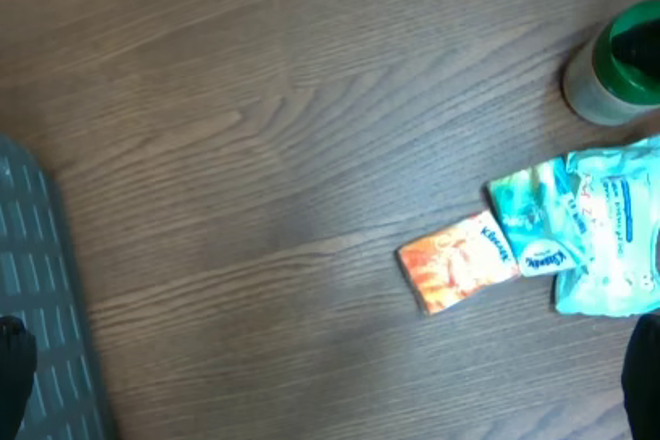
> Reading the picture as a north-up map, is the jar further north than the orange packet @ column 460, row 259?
yes
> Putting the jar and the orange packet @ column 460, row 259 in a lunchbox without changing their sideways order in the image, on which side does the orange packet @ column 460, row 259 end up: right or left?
left
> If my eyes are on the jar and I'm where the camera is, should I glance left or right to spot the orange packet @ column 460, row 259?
left
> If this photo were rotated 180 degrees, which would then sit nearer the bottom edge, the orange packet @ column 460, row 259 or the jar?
the jar
